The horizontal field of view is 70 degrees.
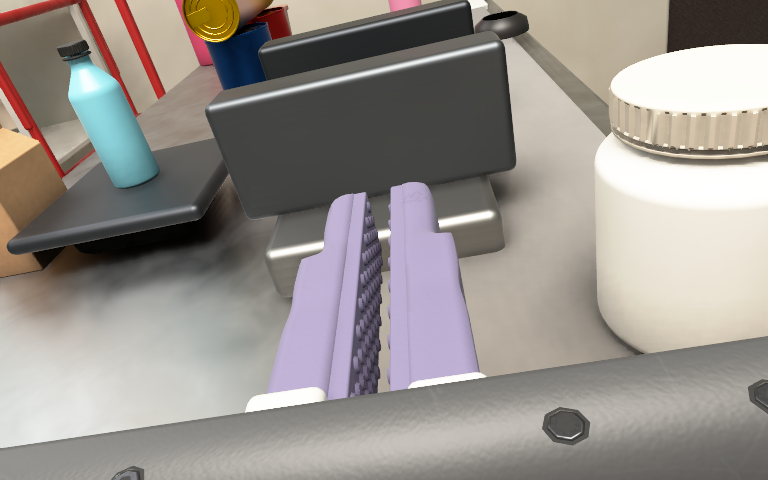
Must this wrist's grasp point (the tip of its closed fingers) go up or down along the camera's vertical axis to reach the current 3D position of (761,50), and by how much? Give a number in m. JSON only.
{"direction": "up", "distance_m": 0.071}

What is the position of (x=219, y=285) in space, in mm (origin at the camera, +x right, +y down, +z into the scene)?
(-125, 35, 415)

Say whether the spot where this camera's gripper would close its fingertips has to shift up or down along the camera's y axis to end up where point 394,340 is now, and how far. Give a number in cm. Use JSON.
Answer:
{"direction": "down", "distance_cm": 2.3}

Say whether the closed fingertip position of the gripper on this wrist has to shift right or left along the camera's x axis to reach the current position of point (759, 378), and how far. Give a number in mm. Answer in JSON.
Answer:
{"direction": "right", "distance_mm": 39}

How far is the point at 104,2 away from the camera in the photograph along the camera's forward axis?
1.895 m

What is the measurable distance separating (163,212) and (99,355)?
12.7 centimetres

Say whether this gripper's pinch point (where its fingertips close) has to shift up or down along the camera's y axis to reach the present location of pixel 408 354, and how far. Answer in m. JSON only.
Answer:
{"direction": "down", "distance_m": 0.025}

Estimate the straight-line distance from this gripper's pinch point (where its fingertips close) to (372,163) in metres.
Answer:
0.228

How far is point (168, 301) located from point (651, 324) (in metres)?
0.330

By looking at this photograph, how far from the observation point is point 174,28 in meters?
1.938

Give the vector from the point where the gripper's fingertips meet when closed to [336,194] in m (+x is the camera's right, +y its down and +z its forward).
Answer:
(-0.034, -0.027, 0.236)

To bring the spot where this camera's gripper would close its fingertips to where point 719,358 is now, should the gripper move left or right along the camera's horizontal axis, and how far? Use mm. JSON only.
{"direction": "right", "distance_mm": 36}

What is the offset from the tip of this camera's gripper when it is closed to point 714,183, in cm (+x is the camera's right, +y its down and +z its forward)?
(11.9, -1.5, 4.4)

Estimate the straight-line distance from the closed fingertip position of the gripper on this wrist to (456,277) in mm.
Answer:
51

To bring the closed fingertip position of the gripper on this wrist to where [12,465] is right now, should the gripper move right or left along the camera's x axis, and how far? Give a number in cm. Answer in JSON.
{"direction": "left", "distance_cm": 4.8}

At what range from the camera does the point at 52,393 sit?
0.347 m

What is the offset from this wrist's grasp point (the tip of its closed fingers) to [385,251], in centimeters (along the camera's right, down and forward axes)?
(0.0, 1.3, 20.1)

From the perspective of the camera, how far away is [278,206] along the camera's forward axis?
39.4 cm

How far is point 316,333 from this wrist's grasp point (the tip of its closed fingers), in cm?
6.0

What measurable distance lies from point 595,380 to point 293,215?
0.350 metres
